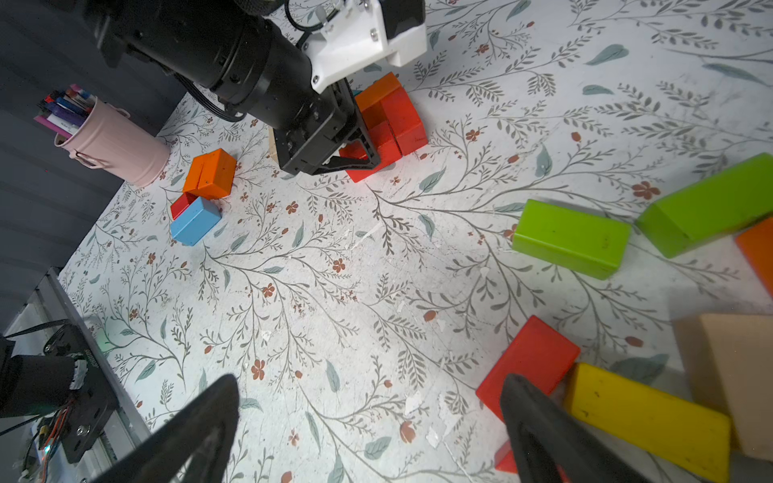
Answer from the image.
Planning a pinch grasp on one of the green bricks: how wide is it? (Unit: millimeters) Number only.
37

